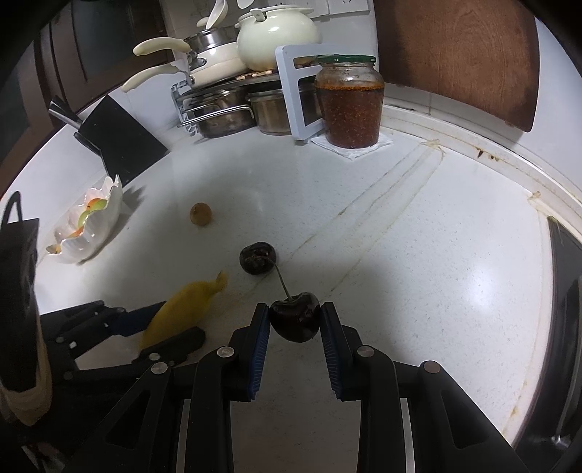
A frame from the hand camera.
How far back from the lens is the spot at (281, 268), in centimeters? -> 18.8 centimeters
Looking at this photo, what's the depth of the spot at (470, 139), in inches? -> 9.7 inches
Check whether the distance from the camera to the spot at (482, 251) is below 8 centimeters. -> no
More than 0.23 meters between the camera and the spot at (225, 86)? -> yes
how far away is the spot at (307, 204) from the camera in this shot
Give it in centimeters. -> 23.7 centimeters
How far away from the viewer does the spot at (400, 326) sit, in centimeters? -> 13.8 centimeters
